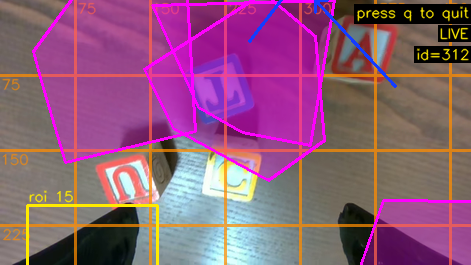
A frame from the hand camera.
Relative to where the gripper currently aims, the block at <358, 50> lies 6.3 centimetres right and 5.6 centimetres up.
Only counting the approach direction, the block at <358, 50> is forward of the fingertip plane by 5.9 centimetres.
